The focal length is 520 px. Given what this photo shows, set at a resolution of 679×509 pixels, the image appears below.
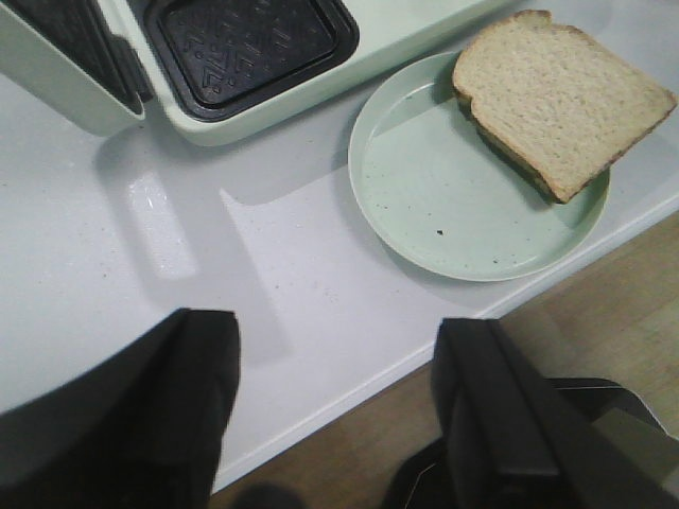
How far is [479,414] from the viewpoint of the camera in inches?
3.25

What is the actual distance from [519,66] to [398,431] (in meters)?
0.89

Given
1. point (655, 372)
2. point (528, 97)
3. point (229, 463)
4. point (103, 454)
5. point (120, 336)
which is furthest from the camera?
point (655, 372)

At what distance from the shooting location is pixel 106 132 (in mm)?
306

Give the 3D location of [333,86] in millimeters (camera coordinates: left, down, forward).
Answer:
(5, -105, 380)

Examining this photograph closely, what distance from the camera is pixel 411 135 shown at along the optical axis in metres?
0.40

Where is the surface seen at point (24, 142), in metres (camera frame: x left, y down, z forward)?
(0.254, -0.071, 0.422)

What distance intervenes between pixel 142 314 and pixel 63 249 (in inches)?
3.23

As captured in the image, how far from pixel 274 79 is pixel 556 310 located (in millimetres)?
949

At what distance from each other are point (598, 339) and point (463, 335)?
1130 millimetres

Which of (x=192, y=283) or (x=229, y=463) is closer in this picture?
(x=229, y=463)

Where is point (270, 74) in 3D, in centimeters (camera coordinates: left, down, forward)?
(5.0, -11.0, 36.7)

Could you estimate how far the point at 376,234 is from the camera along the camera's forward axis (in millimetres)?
382

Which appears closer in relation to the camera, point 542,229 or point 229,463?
point 229,463

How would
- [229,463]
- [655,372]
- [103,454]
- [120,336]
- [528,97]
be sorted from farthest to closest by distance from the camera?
[655,372] > [528,97] > [120,336] > [229,463] > [103,454]

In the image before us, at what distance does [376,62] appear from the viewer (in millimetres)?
379

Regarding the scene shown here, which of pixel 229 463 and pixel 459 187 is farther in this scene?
pixel 459 187

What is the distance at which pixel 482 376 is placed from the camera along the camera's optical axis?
92 mm

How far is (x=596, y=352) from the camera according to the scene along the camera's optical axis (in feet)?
3.55

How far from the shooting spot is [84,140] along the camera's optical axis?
420mm

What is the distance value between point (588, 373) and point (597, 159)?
0.85m

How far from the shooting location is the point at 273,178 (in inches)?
15.82

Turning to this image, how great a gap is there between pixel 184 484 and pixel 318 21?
35.9cm
